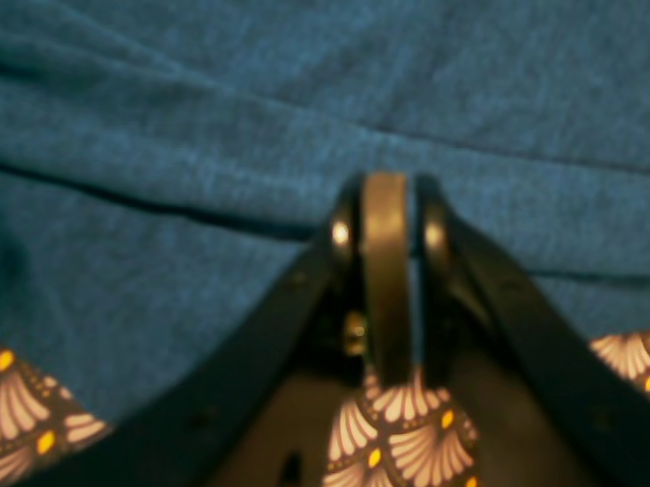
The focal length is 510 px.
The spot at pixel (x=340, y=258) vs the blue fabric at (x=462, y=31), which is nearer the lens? spot at pixel (x=340, y=258)
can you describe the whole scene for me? a blue piece of cloth with a few folds or seams fills most of the view. below it there's a dark brown material printed with pale fan shapes and small yellow spots. the blurry dark jaws of a gripper come up from the bottom and nearly meet in the middle.
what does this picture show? a dark gripper reaches over folded blue fabric, with a brown surface in a fan-like floral pattern showing along the bottom.
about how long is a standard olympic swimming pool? 50 meters
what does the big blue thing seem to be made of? it looks like soft woven or knitted fabric.
